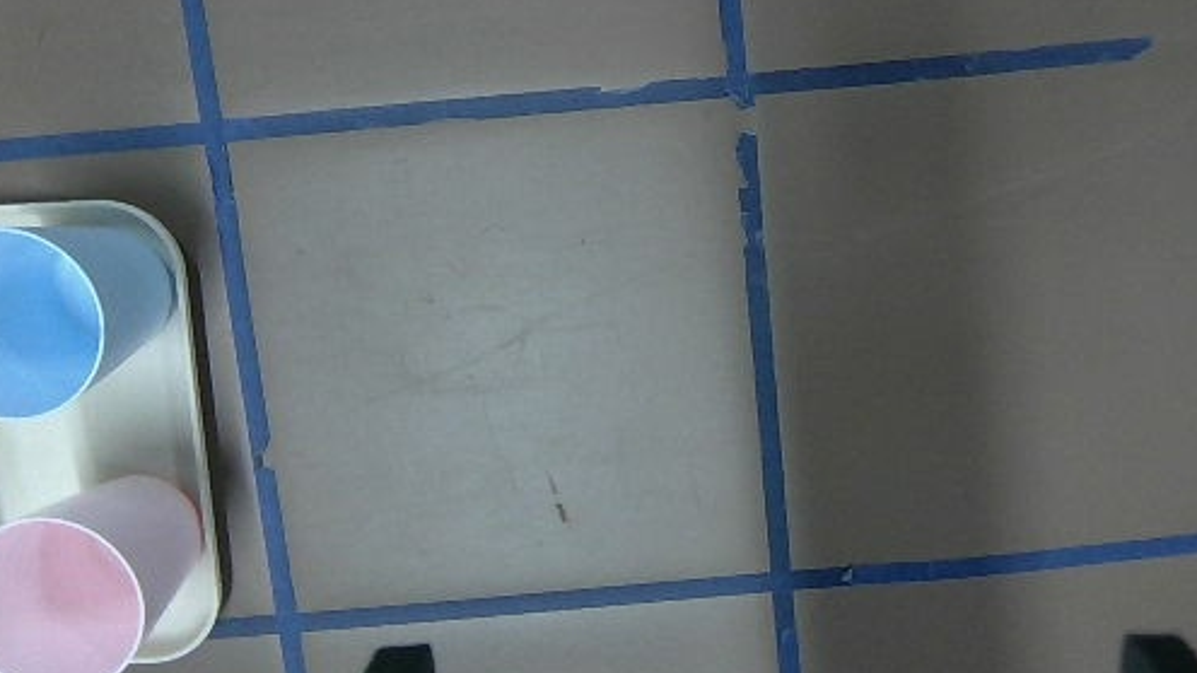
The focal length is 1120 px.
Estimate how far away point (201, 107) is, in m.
0.507
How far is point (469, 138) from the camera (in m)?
0.509
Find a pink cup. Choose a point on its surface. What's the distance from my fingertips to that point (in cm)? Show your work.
Where the fingertips would meet: at (771, 663), depth ≈ 16.0 cm
Pink cup: at (68, 584), depth ≈ 50.6 cm
Ahead = object depth − fingertip depth = 50.6 − 16.0 = 34.6 cm
Right of the fingertips ≈ -29.2 cm
Down from the fingertips ≈ 8.9 cm
Distance = √(ahead² + right² + down²) = √(34.6² + (-29.2)² + 8.9²) = 46.1 cm
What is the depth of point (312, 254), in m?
0.518
